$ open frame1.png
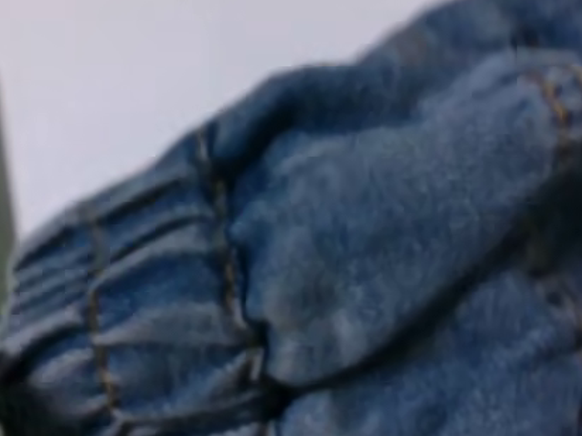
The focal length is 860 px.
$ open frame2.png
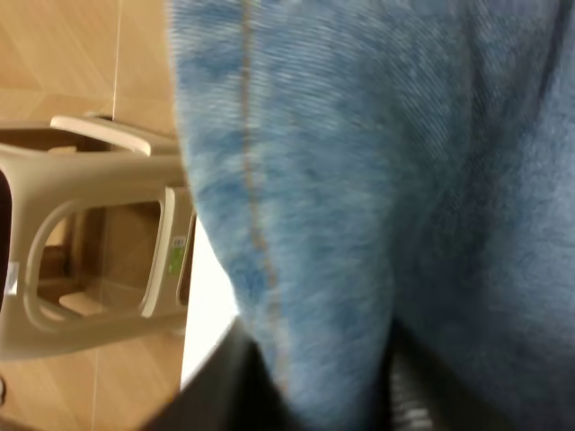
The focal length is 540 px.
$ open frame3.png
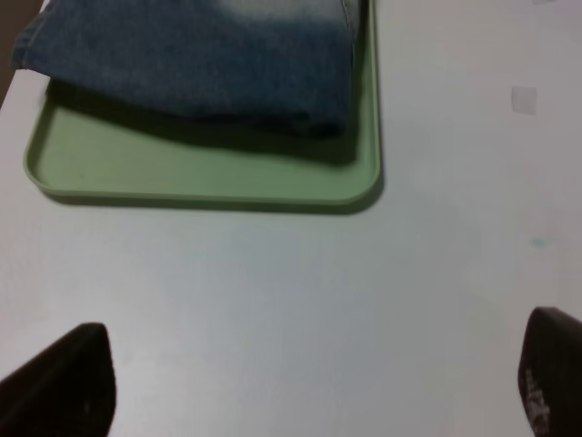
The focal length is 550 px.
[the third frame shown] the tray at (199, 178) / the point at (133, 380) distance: 0.129 metres
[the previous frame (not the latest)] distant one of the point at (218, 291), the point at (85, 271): The point at (85, 271)
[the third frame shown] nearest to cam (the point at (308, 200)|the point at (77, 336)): The point at (77, 336)
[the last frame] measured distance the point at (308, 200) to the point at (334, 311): 0.072 metres
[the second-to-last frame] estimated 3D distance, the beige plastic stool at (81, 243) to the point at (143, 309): 0.166 metres
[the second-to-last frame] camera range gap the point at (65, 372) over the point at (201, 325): 0.782 metres
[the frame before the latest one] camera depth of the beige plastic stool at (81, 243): 0.870 metres
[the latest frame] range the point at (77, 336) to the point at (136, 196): 0.256 metres
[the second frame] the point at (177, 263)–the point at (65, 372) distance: 0.407 metres
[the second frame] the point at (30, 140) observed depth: 0.742 metres
